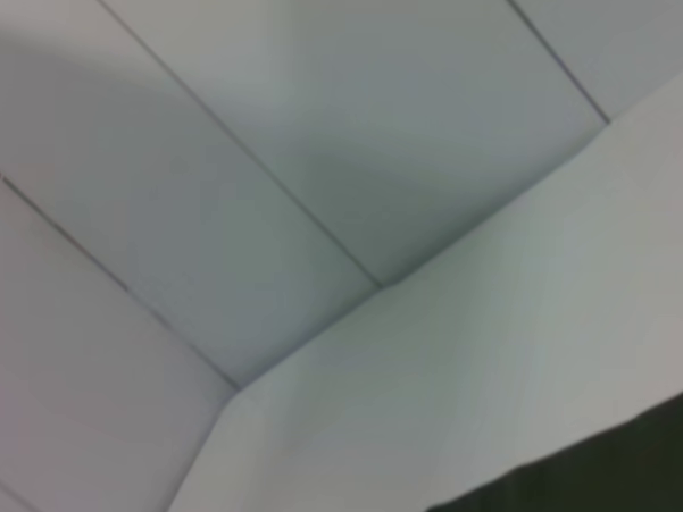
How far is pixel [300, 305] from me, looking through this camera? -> Approx. 43.9 in.
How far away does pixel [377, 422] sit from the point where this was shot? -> Approx. 28.5 in.
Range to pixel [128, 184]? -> Approx. 42.9 in.
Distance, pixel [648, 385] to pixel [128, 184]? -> Approx. 33.6 in.
